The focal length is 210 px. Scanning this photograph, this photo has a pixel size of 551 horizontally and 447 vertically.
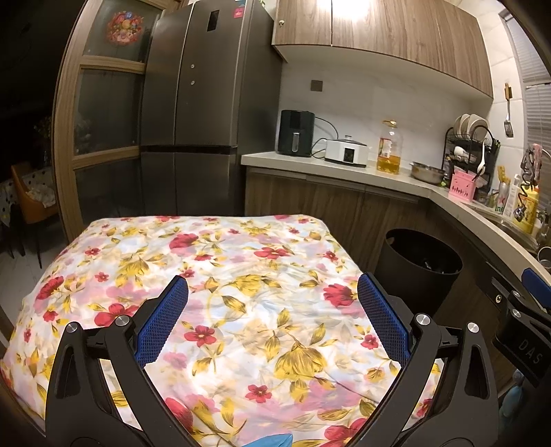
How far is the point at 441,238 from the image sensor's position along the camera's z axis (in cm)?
68.0

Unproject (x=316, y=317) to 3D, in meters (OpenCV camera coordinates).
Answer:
(0.071, 0.162, 0.312)

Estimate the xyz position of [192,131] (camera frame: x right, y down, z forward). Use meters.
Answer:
(-0.422, -0.459, 0.973)

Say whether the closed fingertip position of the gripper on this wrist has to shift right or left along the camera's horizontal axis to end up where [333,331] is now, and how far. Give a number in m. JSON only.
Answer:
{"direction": "right", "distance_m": 0.097}

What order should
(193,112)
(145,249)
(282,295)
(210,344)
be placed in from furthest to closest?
(193,112), (145,249), (282,295), (210,344)

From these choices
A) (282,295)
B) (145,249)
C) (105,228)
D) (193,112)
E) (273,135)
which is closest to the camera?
(282,295)

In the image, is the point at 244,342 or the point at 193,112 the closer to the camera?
the point at 244,342

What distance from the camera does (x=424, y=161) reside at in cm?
124.8

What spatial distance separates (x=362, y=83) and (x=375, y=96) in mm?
135

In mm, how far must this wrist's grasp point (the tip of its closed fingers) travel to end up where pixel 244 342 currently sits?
195

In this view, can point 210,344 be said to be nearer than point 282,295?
Yes

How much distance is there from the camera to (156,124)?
1.033 metres

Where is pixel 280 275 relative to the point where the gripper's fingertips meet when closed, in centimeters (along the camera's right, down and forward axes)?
(1.5, 7.6, 26.9)

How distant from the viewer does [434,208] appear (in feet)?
2.587

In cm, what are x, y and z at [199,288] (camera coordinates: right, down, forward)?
(-13.0, 12.3, 33.9)

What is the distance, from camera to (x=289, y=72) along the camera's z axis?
1.338 metres

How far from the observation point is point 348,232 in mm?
1048

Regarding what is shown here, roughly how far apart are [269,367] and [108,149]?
1.450 meters

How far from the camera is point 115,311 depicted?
23.8 cm

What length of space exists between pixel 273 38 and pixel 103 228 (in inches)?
54.16

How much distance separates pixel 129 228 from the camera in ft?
1.655

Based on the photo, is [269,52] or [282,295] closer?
[282,295]

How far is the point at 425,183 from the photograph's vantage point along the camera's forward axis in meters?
0.995

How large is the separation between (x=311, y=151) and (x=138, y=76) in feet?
4.432

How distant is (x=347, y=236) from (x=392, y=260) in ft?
2.224

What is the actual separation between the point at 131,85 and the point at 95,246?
125.0 centimetres

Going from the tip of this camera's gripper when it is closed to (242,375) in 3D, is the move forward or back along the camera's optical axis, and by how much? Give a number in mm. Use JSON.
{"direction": "forward", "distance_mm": 80}
